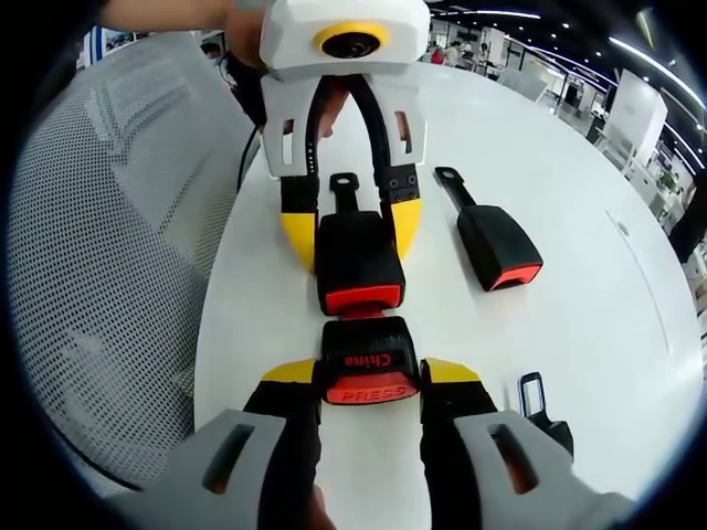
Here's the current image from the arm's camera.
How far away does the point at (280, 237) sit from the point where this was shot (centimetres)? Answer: ~19.2 centimetres.
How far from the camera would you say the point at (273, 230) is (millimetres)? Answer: ~197 millimetres.
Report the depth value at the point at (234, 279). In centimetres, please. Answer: ~16.7 centimetres.
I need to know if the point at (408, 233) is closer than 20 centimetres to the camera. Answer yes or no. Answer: Yes.
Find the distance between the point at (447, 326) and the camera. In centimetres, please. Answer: ~15.0 centimetres.
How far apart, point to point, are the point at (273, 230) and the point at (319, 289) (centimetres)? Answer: ~9.6 centimetres.
